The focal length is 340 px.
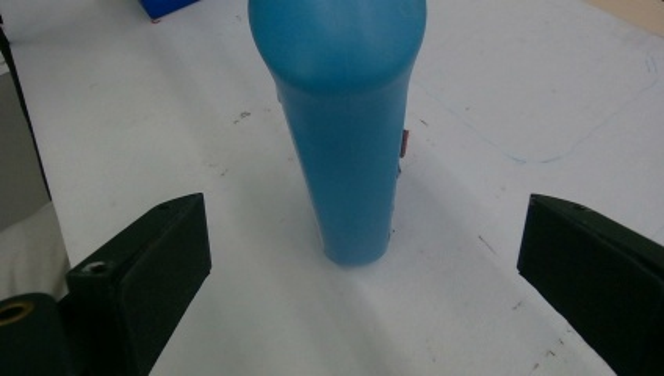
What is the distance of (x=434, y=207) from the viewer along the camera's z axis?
236 mm

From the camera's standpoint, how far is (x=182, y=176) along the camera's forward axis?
0.876 ft

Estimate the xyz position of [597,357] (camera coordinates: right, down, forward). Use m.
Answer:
(0.145, 0.093, 0.184)

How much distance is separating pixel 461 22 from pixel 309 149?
294 mm

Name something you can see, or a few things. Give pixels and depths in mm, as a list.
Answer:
- bottle (345, 133): 106 mm

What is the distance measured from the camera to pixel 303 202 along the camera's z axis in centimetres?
24.7

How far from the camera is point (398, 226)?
232 millimetres

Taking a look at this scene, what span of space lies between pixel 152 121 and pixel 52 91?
0.125 meters

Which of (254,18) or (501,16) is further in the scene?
(501,16)

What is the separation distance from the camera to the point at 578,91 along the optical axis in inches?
10.92

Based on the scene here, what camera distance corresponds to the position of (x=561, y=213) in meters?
0.080

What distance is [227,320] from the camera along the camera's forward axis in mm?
210

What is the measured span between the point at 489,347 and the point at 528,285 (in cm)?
4.5

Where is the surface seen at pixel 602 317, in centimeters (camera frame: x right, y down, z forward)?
(5.6, 2.7, 7.0)

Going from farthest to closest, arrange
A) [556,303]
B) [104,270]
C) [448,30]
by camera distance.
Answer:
[448,30]
[556,303]
[104,270]

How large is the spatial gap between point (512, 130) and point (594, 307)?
0.721 ft

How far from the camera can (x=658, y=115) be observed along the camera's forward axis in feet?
0.852

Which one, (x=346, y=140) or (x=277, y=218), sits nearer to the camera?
(x=346, y=140)
